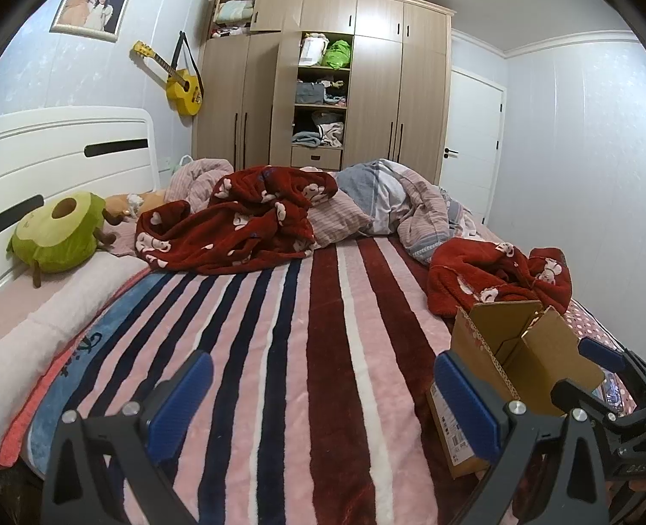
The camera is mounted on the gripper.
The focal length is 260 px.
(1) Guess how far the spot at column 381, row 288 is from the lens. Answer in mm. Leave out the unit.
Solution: 653
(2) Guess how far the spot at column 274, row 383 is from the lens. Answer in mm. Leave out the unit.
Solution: 365
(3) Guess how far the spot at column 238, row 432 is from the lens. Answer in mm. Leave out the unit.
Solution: 282
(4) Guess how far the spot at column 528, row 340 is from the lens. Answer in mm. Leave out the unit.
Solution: 290
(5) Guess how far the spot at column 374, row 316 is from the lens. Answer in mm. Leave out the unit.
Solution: 536
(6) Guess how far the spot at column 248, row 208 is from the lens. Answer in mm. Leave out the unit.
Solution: 796
